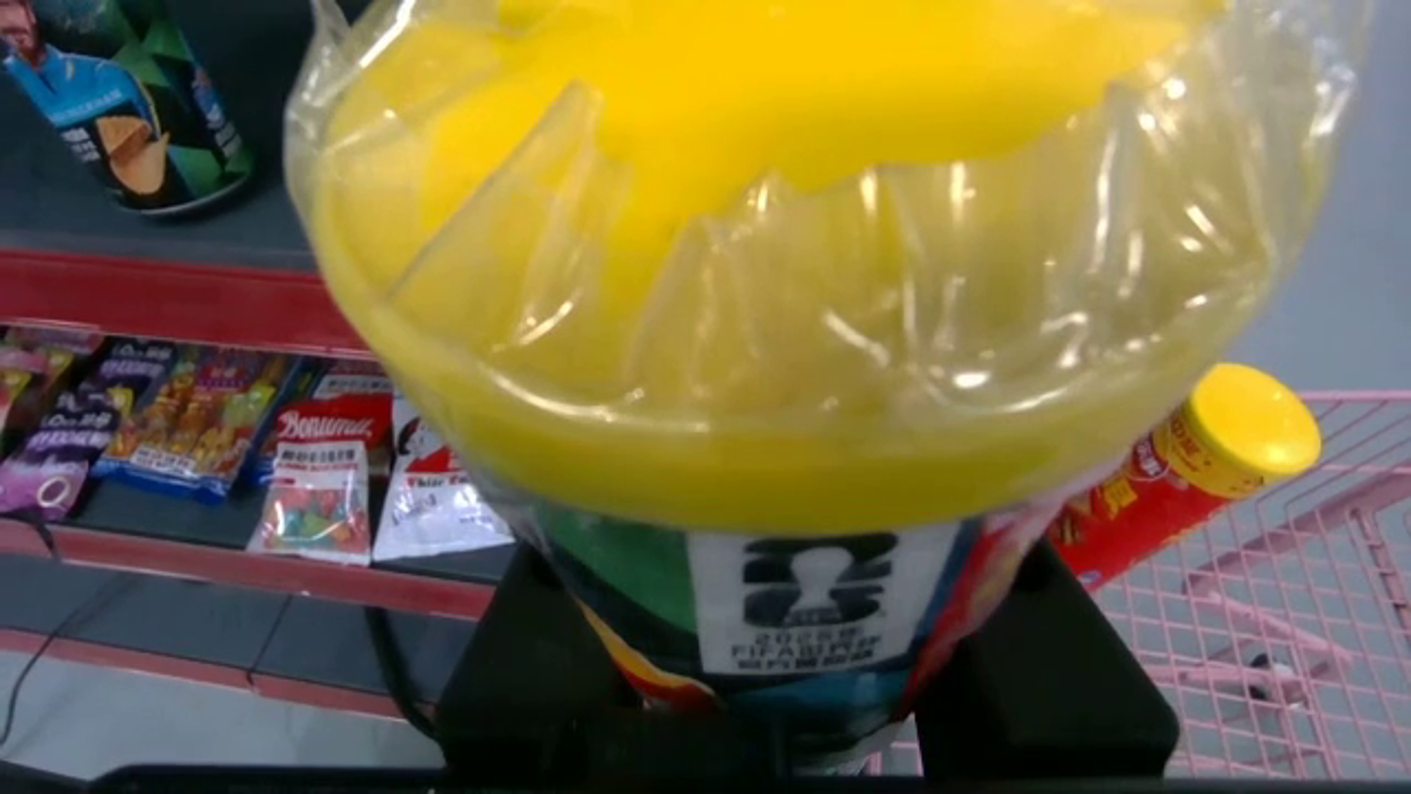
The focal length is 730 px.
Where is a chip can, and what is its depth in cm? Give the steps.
Location: (111, 76)
Edges: (58, 132), (188, 49)
Apparent size = √((188 − 58)² + (132 − 49)²) = 154 px
True size ≈ 6.1 cm
Distance = focal length × true size ÷ apparent size = 730 × 6.1 ÷ 154 = 28.9 cm
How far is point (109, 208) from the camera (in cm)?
35.7
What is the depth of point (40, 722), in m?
1.09
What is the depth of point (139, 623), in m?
1.09
